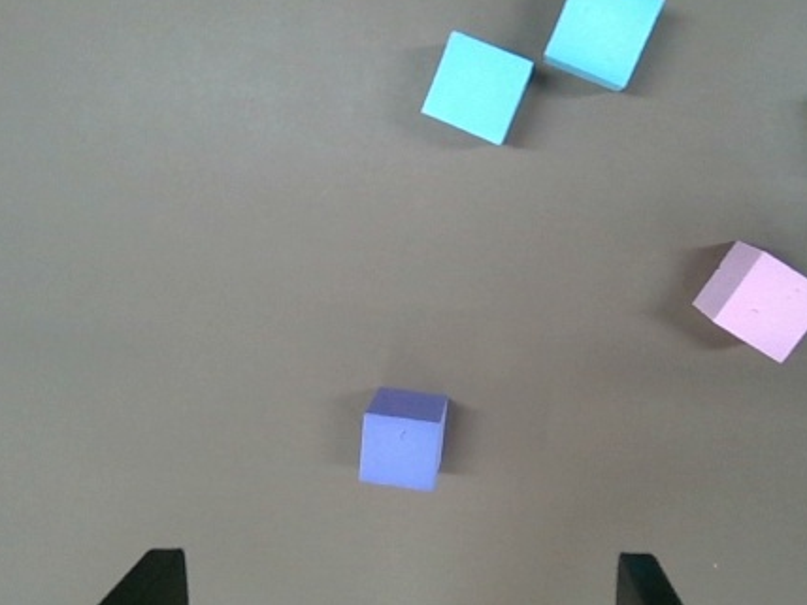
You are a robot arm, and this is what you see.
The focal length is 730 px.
<question>Suppose the image were accidentally flipped left-to-right. On which side of centre would the pink block near <753, 296> then be, left or right?</question>
<answer>Left</answer>
<question>From the viewpoint of someone looking back toward the camera, is the light blue cube near <606, 19> left of the purple cube near <406, 423>?</question>
<answer>Yes</answer>
<question>Looking through the wrist camera, on which side of the gripper would you find the light blue cube near <606, 19>: right or left?</question>
<answer>Right</answer>
<question>In this frame rotated by 180 degrees, is the purple cube near <406, 423> to the left or right of the pink block near <753, 296>?</question>
<answer>Right</answer>
